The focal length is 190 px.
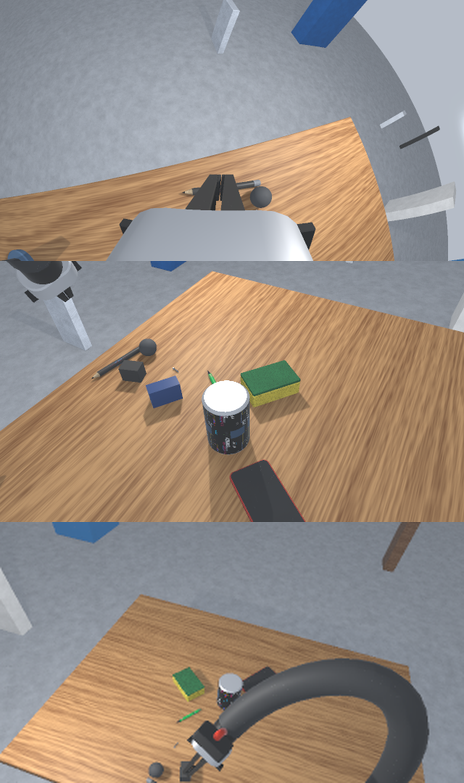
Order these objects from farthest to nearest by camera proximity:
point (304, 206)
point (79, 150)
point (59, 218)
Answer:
point (79, 150)
point (304, 206)
point (59, 218)

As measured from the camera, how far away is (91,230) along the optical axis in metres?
0.224

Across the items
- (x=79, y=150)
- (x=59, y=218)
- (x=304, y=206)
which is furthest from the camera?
(x=79, y=150)

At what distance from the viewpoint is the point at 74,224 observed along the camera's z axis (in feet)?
0.704

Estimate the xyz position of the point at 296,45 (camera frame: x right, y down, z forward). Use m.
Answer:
(0.667, -0.876, 1.721)

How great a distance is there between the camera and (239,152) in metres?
0.366

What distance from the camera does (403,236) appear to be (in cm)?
120.3

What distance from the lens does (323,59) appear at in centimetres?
179.3

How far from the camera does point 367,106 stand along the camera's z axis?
173.4 cm

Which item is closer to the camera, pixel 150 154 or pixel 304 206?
pixel 304 206

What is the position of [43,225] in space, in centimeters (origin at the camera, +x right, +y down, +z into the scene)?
(-34.3, 17.4, 18.6)

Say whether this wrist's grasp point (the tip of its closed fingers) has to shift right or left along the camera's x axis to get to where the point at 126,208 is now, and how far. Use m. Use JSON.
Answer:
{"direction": "left", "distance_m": 0.168}

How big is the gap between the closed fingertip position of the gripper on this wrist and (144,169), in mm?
850

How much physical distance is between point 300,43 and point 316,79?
48.3 cm

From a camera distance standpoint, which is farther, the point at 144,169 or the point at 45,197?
the point at 144,169

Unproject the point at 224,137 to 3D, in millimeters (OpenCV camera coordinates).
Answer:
(-43, 43, 1064)

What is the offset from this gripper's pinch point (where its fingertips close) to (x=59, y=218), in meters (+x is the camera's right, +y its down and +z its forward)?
(-0.296, 0.118, 0.061)

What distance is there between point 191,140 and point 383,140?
1.983 m

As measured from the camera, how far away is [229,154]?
35.8 cm

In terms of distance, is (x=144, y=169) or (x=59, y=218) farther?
(x=144, y=169)

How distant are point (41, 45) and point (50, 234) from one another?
1.711 meters

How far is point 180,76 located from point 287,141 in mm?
935

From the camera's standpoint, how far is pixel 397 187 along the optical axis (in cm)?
142.6

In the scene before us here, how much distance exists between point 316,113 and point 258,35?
0.881 meters

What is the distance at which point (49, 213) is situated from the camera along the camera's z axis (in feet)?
0.660

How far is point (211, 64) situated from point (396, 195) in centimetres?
221.0
